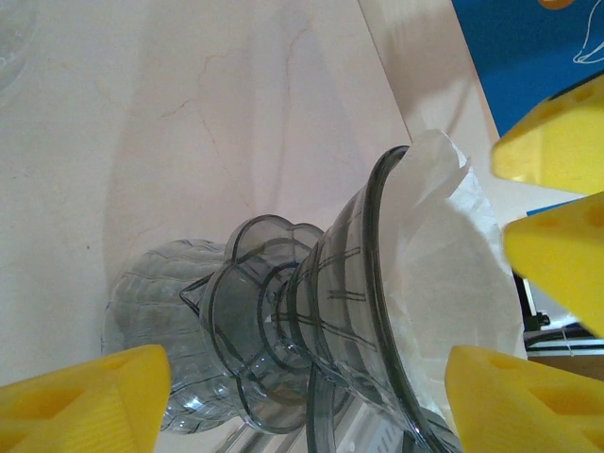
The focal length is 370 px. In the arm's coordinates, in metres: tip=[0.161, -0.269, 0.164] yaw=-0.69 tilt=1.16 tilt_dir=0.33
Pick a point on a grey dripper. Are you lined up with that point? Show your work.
Grey dripper: pixel (344, 283)
Going straight down, the gripper lands at: (75, 385)
Error right in the picture ≈ 0.007 m
Error up in the picture ≈ 0.021 m
Picture right, in the arm's axes = (cos(yaw), sin(yaw)) = (cos(-0.69), sin(-0.69)) = (0.771, -0.637)
Picture up, in the arm's axes = (-sin(yaw), cos(yaw)) = (0.637, 0.771)
Move = error right × picture right + error up × picture up = 0.007 × (0.771, -0.637) + 0.021 × (0.637, 0.771) = (0.019, 0.012) m
Goal = tip + move = (0.161, -0.269) + (0.019, 0.012) = (0.180, -0.257) m
Length of the move = √(0.019² + 0.012²) = 0.022 m
Lined up (within 0.02 m)? 0.022 ≥ 0.02, so no
